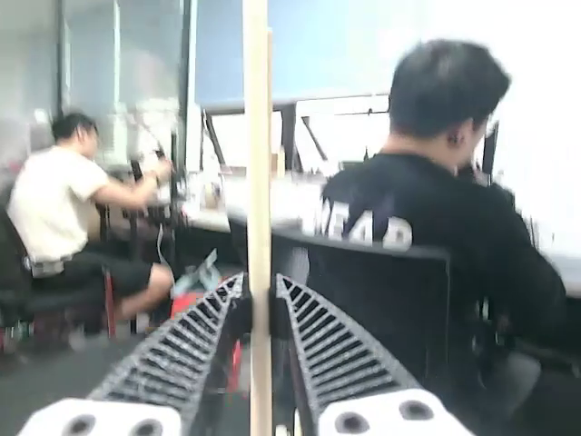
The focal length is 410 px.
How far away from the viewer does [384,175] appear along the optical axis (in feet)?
2.34

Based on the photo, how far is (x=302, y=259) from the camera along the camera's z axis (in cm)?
75.2

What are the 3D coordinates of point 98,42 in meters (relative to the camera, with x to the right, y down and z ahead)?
(-1.427, -1.311, 3.163)

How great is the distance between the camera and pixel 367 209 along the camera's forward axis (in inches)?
28.21

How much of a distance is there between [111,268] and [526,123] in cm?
171.2

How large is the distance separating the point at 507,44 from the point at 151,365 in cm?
189.6

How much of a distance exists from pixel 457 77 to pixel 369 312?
1.336 feet

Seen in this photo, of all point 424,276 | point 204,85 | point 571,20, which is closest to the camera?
point 424,276

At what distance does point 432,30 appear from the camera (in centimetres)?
179.4

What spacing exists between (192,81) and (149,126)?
48.1 centimetres

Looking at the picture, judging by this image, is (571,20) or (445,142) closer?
(445,142)

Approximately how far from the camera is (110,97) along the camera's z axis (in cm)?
315.3

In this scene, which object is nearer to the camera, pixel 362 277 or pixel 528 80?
pixel 362 277

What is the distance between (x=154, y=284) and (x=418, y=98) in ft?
4.53

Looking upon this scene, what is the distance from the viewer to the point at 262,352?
0.13 metres

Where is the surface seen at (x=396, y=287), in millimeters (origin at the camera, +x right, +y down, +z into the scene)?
(174, 116, 645)

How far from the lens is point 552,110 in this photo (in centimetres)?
152.1

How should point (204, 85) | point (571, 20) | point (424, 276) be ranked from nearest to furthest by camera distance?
1. point (424, 276)
2. point (571, 20)
3. point (204, 85)

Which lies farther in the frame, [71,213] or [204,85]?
[204,85]

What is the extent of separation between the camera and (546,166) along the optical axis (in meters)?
1.54

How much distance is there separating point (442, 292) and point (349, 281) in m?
0.14

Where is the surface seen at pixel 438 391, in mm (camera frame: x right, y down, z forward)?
(246, 287, 666)

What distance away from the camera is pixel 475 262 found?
25.87 inches
